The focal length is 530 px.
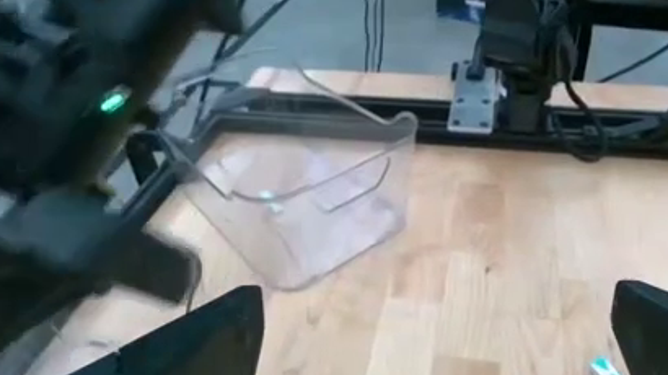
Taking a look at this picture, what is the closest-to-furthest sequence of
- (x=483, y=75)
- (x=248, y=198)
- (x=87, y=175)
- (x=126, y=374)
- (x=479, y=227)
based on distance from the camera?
(x=126, y=374)
(x=87, y=175)
(x=248, y=198)
(x=479, y=227)
(x=483, y=75)

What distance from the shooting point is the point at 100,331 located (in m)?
0.429

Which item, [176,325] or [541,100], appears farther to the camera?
[541,100]

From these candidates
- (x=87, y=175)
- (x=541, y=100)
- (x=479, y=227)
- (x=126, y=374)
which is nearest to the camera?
(x=126, y=374)

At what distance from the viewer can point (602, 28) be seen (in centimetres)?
80.6

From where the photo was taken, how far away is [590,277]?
413 millimetres

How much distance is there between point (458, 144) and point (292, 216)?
0.266 meters

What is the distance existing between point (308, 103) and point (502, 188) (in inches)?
10.61

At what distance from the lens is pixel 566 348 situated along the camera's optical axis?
0.364 meters

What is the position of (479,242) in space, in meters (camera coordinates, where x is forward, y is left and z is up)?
(0.462, -0.131, -0.049)

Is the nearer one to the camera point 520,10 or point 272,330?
point 272,330

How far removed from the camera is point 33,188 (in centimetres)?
17.0

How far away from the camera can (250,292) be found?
10.3 centimetres

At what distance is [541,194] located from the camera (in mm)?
504

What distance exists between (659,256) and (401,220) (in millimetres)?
225

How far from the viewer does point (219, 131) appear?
65.3 cm

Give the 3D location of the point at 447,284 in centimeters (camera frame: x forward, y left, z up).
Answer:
(42.7, -9.4, -8.0)

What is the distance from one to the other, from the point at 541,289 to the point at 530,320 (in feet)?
0.112

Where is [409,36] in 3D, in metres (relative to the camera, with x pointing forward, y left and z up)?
(2.927, -0.425, 0.834)

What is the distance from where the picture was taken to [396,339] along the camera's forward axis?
39.0cm

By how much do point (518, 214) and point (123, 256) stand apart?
395mm

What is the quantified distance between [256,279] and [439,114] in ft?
0.981

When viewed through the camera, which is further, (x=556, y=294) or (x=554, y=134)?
(x=554, y=134)
